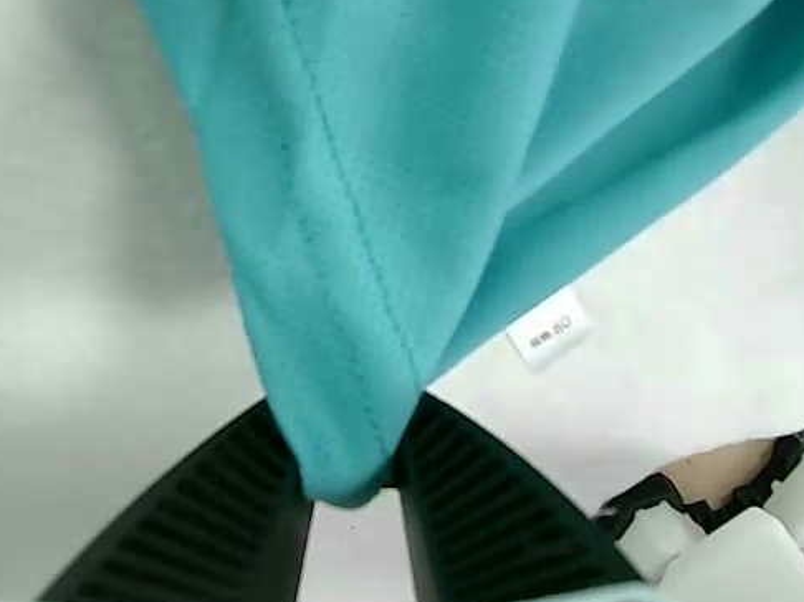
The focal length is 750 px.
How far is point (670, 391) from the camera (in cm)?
20.2
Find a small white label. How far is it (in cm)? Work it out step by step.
Position in the image: (551, 328)
Endpoints: (518, 352), (583, 306)
Span in pixels = √((583 − 518)² + (352 − 306)²) = 80 px
True span ≈ 1.9 cm
Distance from the camera = focal length × true span ÷ span in pixels = 750 × 1.9 ÷ 80 = 17.8 cm
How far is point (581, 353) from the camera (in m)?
0.185
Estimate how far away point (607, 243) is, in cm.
14.3
